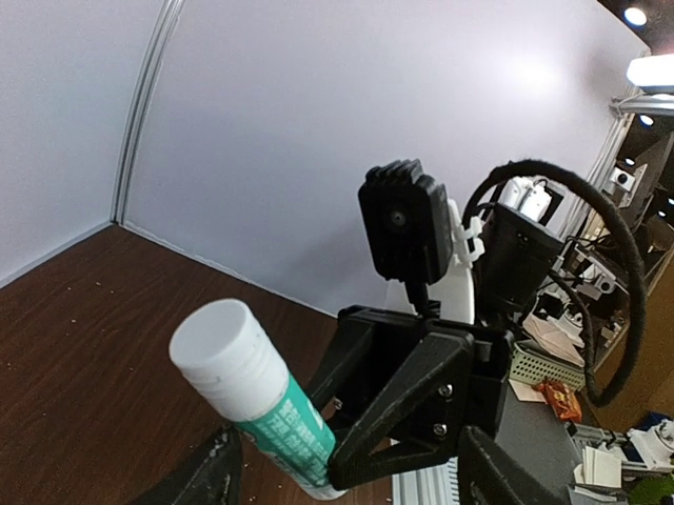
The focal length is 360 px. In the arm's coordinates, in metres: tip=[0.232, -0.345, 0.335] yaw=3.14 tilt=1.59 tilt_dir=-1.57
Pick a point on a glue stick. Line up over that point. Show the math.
Glue stick: at (221, 349)
Going straight down, the gripper lands at: (325, 481)
Offset right in the image: about -0.041 m
Offset up in the image: about -0.007 m (as if seen from straight overhead; perspective puts the point's pixel above the landing spot)
Image right, in the arm's axes = (cos(yaw), sin(yaw)) = (cos(3.14), sin(3.14)) = (-1.000, 0.002)
Image up, in the arm's axes = (-sin(yaw), cos(yaw)) = (-0.002, -1.000)
Move = offset right * image right + offset up * image up = -0.041 * (-1.000, 0.002) + (-0.007) * (-0.002, -1.000) = (0.041, 0.007) m
Target = tip + move = (0.232, -0.345) + (0.041, 0.007) = (0.273, -0.338) m
Length of the move = sqrt(0.041^2 + 0.007^2) = 0.042 m
Lined up to begin with (within 0.02 m)? 0.042 >= 0.02, so no
